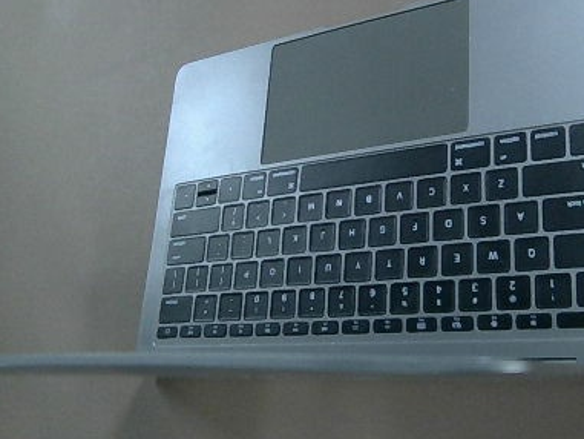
Input: From where this photo was taken, how far away is point (x=95, y=134) in cm?
Output: 55.9cm
Input: Quick one: point (x=523, y=77) nearer the lens than point (x=129, y=412)? True or false?
Output: true
Input: What distance separates the thin space-grey metal laptop seen at (x=540, y=42) from the camera in cm?
Output: 36.1cm
Input: How far away from the viewer does point (x=239, y=347) sit in cm?
Output: 41.5cm
Input: Please compare point (x=111, y=95) and point (x=382, y=324) and say which is nearer to the camera.
Output: point (x=382, y=324)
Input: How far does the camera sit from point (x=328, y=382) in cm?
Output: 38.6cm
Input: I need the actual distance from point (x=95, y=134) to the thin space-grey metal laptop seen at (x=540, y=42), not the on-screen one. Use cm.
Output: 34.4cm
